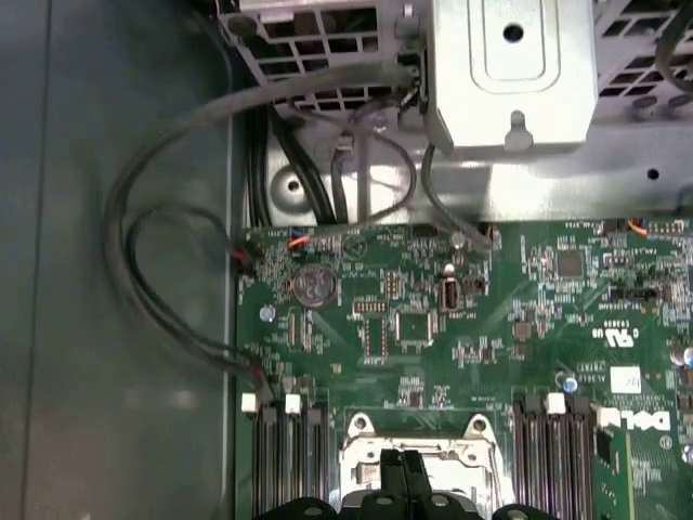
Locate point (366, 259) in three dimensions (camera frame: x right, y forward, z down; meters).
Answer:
(0.009, 0.209, -0.003)

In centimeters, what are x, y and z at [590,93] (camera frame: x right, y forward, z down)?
(7.2, 12.6, -5.1)

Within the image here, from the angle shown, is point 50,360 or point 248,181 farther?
point 248,181

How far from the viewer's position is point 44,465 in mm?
107

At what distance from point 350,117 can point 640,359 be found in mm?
183

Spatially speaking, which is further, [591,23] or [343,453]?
[343,453]

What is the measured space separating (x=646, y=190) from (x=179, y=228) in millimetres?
220

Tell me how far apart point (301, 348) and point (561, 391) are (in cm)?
12.6

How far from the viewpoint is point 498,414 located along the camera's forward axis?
0.20m

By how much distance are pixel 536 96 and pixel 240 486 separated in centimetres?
20.6

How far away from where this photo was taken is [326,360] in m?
0.21

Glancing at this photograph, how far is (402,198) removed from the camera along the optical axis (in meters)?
0.21

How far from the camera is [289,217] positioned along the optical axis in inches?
8.77

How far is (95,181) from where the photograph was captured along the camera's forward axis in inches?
4.89

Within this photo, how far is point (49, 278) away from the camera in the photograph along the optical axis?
109 mm

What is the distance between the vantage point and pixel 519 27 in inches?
5.10

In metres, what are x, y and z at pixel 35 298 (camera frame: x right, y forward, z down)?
(-0.077, 0.105, 0.008)

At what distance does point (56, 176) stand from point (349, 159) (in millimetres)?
133

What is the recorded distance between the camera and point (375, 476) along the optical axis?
0.20 meters

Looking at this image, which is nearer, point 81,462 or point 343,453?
point 81,462

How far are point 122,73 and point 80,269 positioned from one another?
0.07 meters
